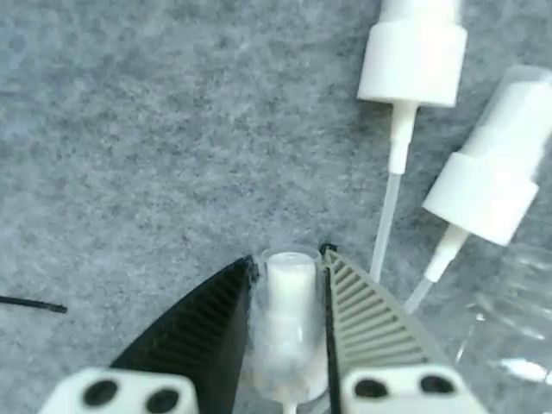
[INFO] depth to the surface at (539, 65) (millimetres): 96
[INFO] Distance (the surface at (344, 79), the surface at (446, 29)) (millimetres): 26
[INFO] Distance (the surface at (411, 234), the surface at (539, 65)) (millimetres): 53
